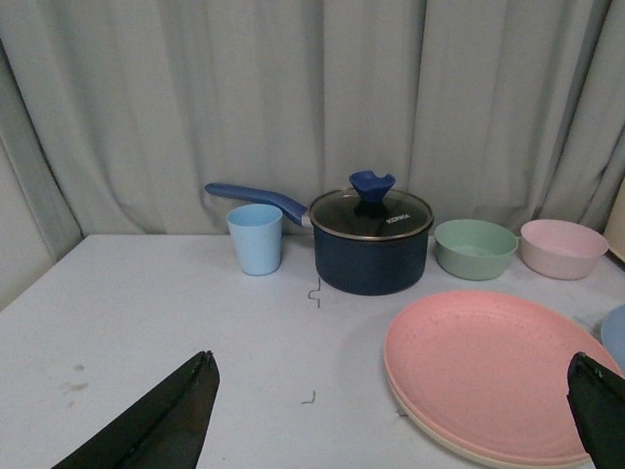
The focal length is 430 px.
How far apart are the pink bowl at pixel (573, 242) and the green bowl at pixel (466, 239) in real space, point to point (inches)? 6.5
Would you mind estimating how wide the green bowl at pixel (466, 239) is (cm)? 11.1
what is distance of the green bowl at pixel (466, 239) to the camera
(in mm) 677
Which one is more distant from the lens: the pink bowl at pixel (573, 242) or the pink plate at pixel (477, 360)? pink bowl
